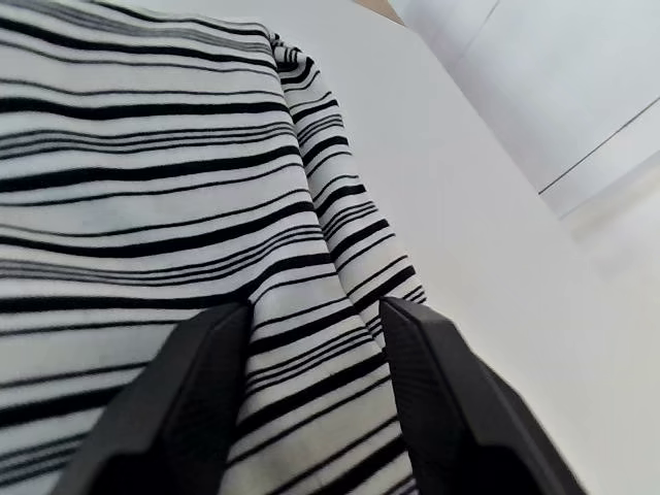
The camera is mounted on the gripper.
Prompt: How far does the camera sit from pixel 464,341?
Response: about 6.9 cm

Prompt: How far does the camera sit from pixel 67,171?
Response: about 9.2 cm

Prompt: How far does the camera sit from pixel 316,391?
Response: about 9.2 cm

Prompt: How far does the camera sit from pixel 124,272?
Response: about 9.1 cm

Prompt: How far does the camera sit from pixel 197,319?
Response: about 7.6 cm

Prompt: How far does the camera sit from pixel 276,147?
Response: about 12.9 cm

